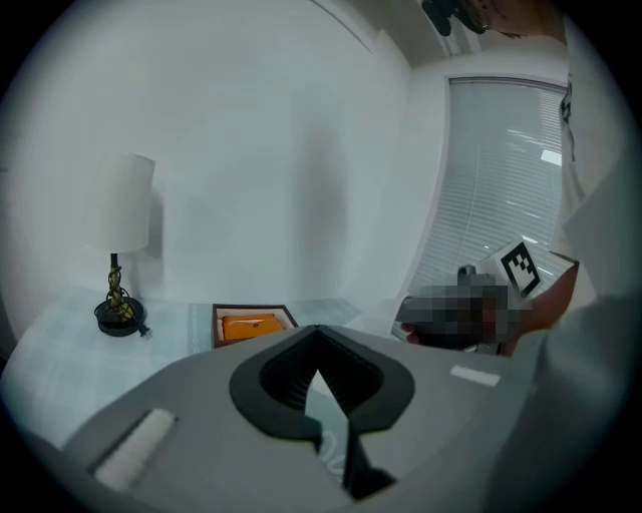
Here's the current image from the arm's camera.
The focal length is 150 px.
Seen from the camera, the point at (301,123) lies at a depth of 414 mm.
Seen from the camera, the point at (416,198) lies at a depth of 654 mm.
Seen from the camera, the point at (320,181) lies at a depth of 544 mm.
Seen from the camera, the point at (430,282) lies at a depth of 584 mm.
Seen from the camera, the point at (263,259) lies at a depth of 506 mm.
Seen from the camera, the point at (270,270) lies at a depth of 536 mm.
